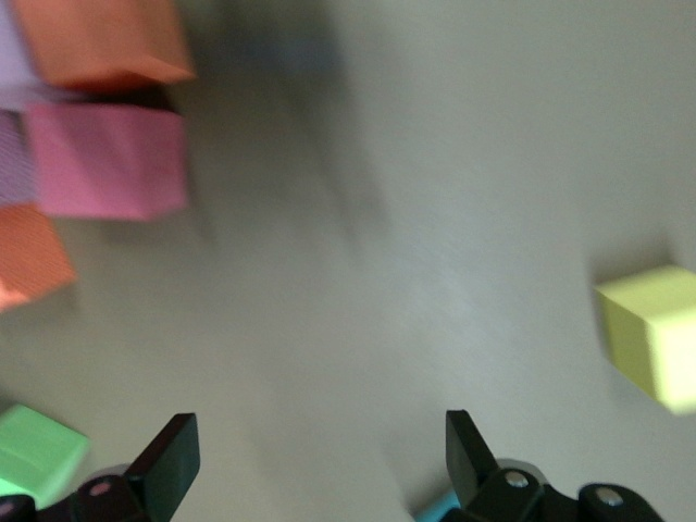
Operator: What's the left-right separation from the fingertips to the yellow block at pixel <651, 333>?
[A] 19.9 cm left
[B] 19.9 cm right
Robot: [B]
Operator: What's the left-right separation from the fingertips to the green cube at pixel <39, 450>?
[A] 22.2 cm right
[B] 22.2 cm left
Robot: [B]
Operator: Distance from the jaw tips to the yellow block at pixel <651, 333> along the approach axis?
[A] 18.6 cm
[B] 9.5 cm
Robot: [B]
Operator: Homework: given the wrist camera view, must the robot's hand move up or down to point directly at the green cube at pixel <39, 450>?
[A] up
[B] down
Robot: [B]
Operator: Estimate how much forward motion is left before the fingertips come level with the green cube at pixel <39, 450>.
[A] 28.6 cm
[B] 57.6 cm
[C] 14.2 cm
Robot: [C]
